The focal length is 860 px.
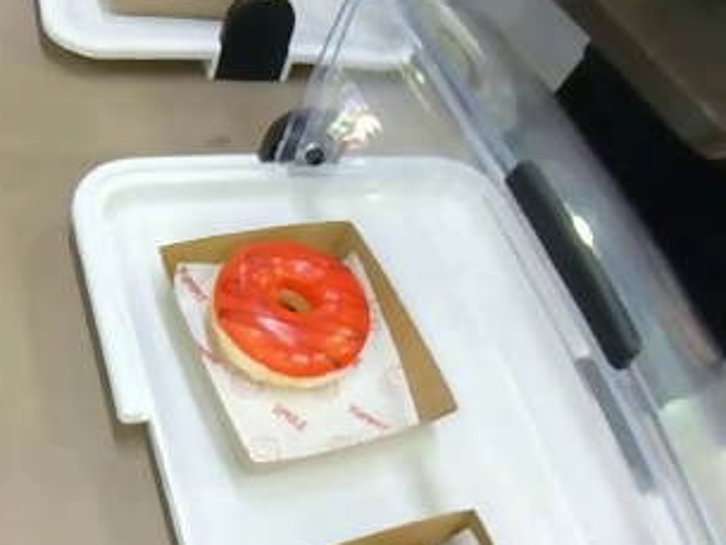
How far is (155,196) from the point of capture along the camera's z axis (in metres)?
0.514

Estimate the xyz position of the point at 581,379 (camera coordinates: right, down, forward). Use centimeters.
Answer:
(14.4, 6.7, 54.7)

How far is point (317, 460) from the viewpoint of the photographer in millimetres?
452

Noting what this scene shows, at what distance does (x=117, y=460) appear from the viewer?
1.367ft

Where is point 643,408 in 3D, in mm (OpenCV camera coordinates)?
(104, 47, 302)

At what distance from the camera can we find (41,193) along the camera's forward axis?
0.510m

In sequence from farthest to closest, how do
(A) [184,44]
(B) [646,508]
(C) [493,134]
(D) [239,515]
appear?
(A) [184,44]
(B) [646,508]
(D) [239,515]
(C) [493,134]

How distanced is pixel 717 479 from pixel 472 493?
0.193 m

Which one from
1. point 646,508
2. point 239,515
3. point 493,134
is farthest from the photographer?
point 646,508

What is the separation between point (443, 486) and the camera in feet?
1.541

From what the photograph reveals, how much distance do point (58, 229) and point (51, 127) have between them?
9.5 cm

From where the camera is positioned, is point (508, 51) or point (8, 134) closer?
point (508, 51)

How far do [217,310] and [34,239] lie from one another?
12.6cm

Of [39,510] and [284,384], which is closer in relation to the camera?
[39,510]

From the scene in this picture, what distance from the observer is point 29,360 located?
0.435 meters

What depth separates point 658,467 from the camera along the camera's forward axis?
0.301 m

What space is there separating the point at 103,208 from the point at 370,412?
0.636 ft

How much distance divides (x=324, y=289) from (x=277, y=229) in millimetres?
52

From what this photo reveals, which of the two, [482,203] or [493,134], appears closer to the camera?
[493,134]

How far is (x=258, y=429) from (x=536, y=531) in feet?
0.563

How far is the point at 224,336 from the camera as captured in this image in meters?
0.453

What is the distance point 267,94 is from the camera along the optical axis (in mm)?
649

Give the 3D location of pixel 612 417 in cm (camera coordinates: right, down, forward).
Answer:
(15.9, 8.8, 52.3)
